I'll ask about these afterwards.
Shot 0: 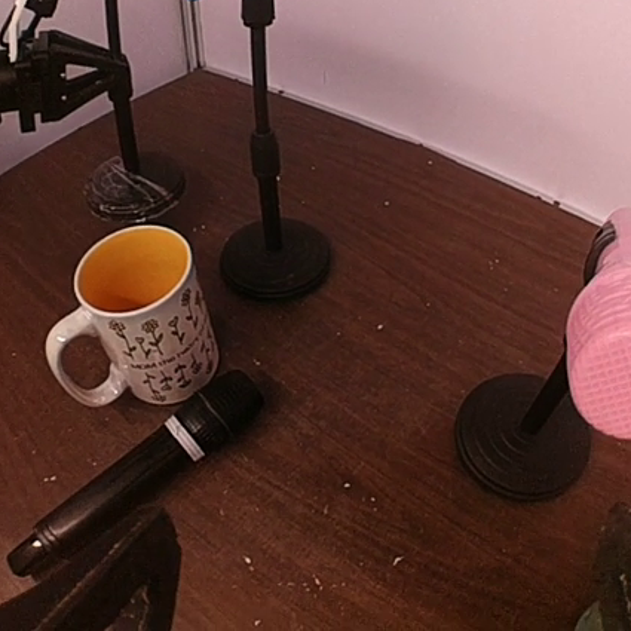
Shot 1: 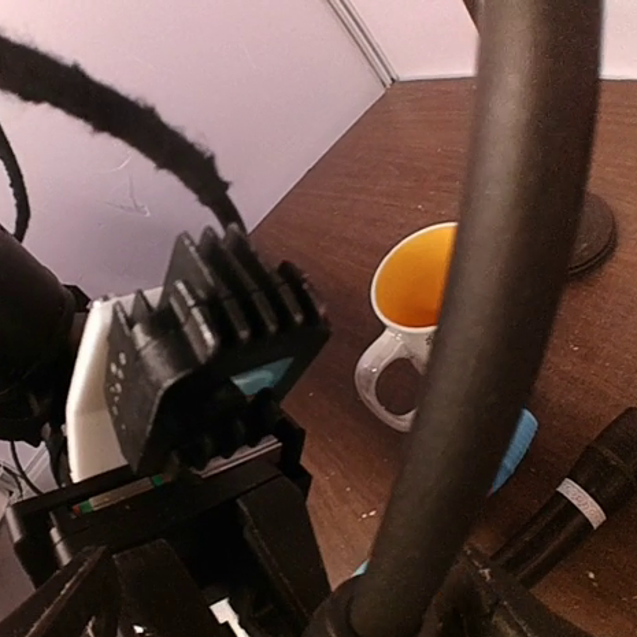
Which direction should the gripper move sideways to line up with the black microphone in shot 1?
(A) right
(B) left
A

